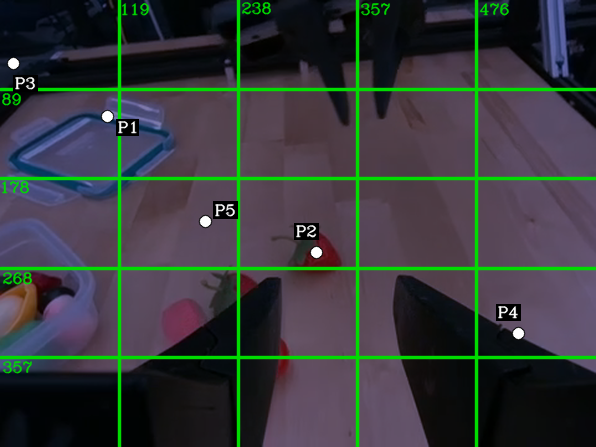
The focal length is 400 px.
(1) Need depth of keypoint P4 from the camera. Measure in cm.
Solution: 25.8 centimetres
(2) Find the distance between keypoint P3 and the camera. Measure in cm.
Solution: 296.7 centimetres
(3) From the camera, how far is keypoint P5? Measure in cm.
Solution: 36.4 centimetres
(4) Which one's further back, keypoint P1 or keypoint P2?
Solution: keypoint P1
